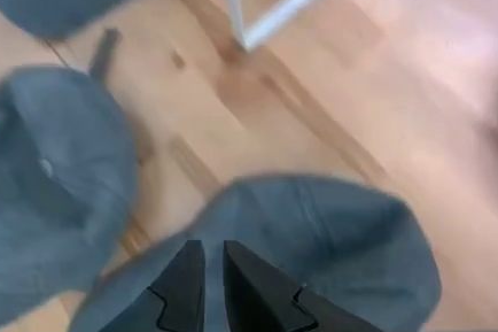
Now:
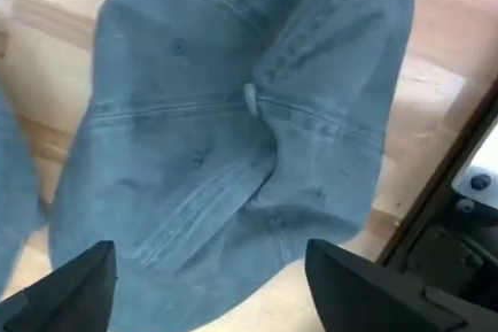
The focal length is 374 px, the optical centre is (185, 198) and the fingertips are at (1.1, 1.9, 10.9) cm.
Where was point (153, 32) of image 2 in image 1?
[258, 215]
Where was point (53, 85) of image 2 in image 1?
[163, 202]
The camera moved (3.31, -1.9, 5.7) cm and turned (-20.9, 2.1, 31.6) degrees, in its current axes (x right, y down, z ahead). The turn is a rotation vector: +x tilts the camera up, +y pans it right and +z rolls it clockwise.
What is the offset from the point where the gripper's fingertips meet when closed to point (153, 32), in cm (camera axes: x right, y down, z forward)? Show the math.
In image 1: (258, 215)
Lens distortion: small
Corrected for the turn = (258, 215) rotated by (20.9, -2.1, -31.6) degrees = (208, 41)
Shift in x = 208 - 153 = 55 px
Pixels from centre = 208 - 185 = 23 px
Depth = (focal length * move right - pixels from centre * move ahead) / shift = (374 * 3.31 - 23 * 5.7) / 55 = (1237.94 - 131.1) / 55 = 1106.84 / 55 = 20.1 cm
Right of the camera = (x - centre x) * depth / focal length = (153 - 185) * 20.1 / 374 = -1.7 cm
Down from the camera = (y - centre y) * depth / focal length = (32 - 198) * 20.1 / 374 = -8.9 cm
From the fingertips = (right, down, depth) - fingertips = (-1.7, -8.9, 20.1) - (1.1, 1.9, 10.9) = (-2.8, -10.8, 9.2) cm
Would the fingertips close on that exact spot? no
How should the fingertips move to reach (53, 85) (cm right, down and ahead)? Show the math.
In image 1: (163, 202)
Lens distortion: small
Corrected for the turn = (163, 202) rotated by (20.9, -2.1, -31.6) degrees = (115, 83)
Shift in x = 115 - 53 = 62 px
Pixels from centre = 115 - 185 = -70 px
Depth = (focal length * move right - pixels from centre * move ahead) / shift = (374 * 3.31 - (-70) * 5.7) / 62 = (1237.94 - (-399)) / 62 = 1636.94 / 62 = 26.4 cm
Right of the camera = (x - centre x) * depth / focal length = (53 - 185) * 26.4 / 374 = -9.3 cm
Down from the camera = (y - centre y) * depth / focal length = (85 - 198) * 26.4 / 374 = -8.0 cm
From the fingertips = (right, down, depth) - fingertips = (-9.3, -8.0, 26.4) - (1.1, 1.9, 10.9) = (-10.4, -9.9, 15.5) cm
Would the fingertips close on that exact spot? no
